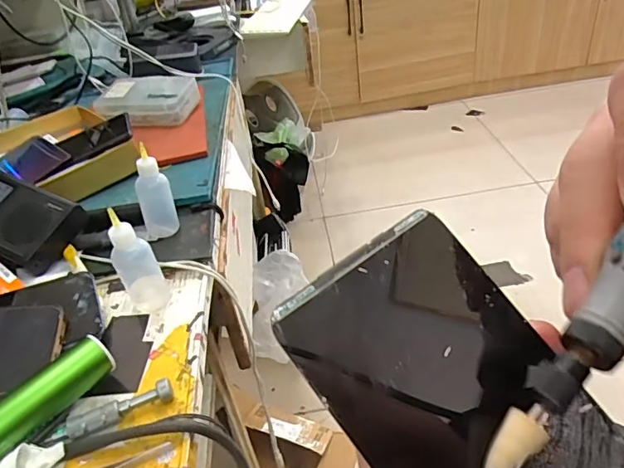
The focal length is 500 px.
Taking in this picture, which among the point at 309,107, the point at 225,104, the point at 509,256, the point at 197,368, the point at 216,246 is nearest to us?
the point at 197,368

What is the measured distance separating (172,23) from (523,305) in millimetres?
1196

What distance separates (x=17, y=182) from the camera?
1.760ft

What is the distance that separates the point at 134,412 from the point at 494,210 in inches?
68.58

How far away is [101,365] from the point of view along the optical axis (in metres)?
0.383

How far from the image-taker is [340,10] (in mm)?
2444

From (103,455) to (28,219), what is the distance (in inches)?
11.06

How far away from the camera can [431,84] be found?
9.024 ft

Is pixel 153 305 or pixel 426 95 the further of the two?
pixel 426 95

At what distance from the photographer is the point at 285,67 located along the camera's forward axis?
1444mm

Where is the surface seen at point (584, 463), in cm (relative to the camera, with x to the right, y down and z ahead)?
(7.8, 6.6, 14.3)

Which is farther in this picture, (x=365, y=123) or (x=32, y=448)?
(x=365, y=123)

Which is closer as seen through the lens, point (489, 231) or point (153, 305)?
point (153, 305)

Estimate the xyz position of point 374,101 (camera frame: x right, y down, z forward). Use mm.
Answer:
(343, -725, 2732)

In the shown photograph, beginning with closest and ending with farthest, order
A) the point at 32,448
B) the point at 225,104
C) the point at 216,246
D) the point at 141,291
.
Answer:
the point at 32,448, the point at 141,291, the point at 216,246, the point at 225,104

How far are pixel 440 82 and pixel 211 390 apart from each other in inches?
100.32

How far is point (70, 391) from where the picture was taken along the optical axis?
1.209 ft

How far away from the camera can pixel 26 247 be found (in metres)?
0.491

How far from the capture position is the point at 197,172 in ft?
2.136

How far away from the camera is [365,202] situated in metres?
2.051

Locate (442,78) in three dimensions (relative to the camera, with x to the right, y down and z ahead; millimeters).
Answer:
(720, -857, 2747)

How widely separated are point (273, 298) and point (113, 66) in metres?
0.711

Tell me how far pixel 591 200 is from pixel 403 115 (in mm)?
2697
